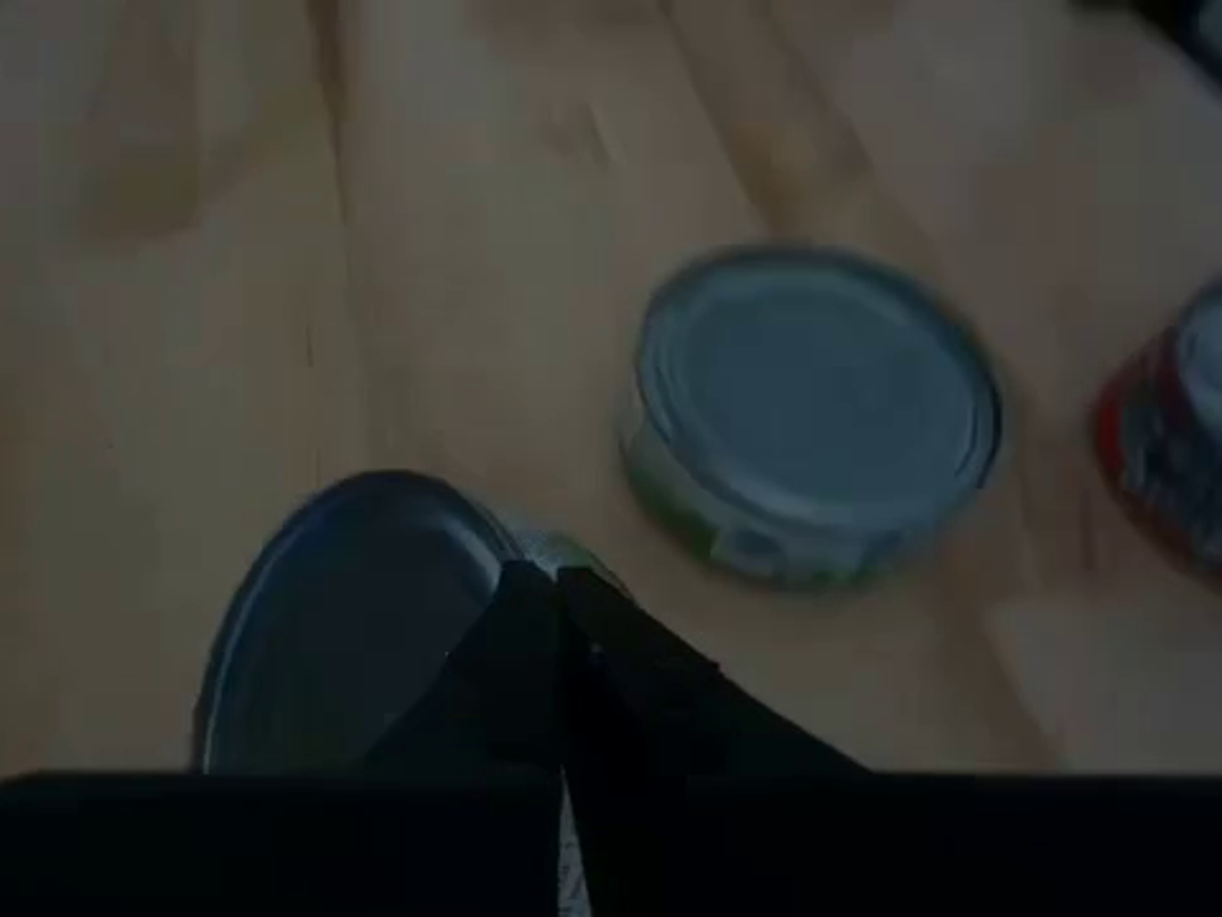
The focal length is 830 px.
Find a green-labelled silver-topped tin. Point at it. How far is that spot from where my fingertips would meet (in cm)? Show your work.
Where the fingertips would meet: pixel (568, 610), depth ≈ 11.0 cm
Green-labelled silver-topped tin: pixel (810, 419), depth ≈ 19.2 cm
Ahead = object depth − fingertip depth = 19.2 − 11.0 = 8.2 cm
Right of the fingertips ≈ 6.4 cm
Down from the fingertips ≈ -3.0 cm
Distance = √(ahead² + right² + down²) = √(8.2² + 6.4² + (-3.0)²) = 10.8 cm
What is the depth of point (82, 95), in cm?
29.9
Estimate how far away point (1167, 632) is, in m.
0.199
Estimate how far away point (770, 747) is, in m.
0.061
